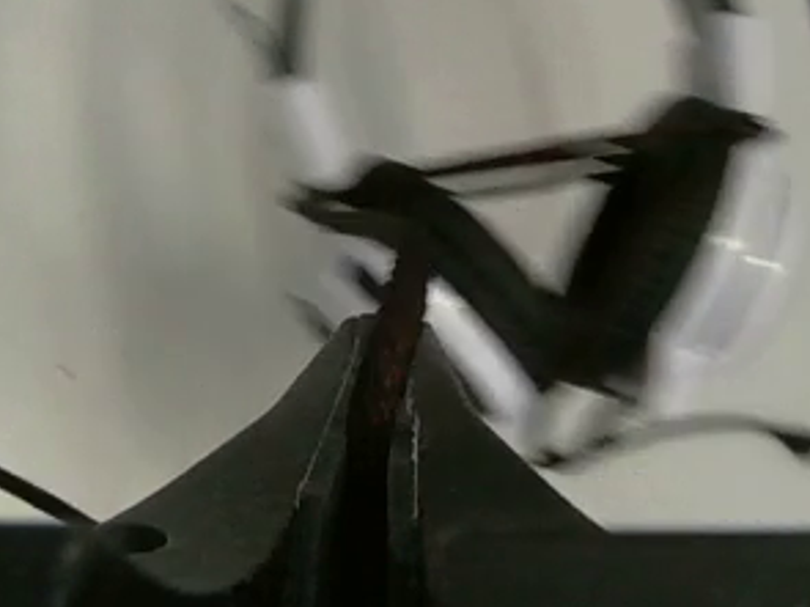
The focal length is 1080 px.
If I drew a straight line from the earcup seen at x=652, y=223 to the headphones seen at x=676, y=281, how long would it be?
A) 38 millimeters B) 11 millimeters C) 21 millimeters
C
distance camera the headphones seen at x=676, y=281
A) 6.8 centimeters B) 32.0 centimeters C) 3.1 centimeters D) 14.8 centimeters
B
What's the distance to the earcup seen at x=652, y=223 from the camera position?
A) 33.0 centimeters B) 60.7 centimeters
A
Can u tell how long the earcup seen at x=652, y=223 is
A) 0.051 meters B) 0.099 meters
B
